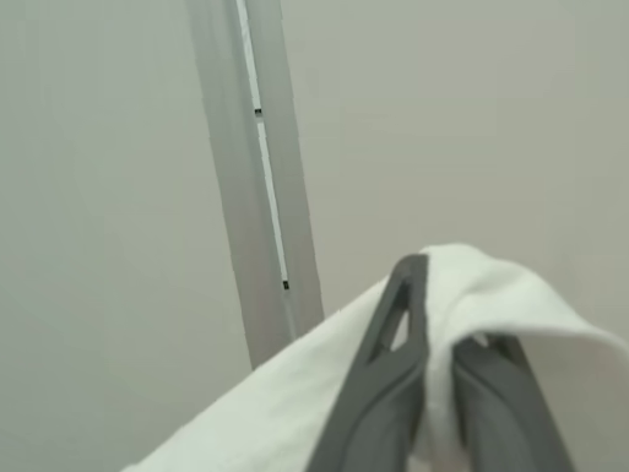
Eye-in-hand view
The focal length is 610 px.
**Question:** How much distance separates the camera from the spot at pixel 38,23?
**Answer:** The camera is 59.9 cm from the spot at pixel 38,23.

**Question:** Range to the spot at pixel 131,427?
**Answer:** It's roughly 65.2 cm from the lens.

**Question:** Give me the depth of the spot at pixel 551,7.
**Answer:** I'd say 43.1 cm.

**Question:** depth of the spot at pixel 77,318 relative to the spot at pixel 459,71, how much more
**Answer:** By about 18.4 cm.

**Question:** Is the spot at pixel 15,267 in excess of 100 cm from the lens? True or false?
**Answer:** false

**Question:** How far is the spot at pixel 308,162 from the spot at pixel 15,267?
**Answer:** Just about 34.0 cm.

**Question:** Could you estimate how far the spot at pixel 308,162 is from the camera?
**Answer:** Approximately 52.6 cm.

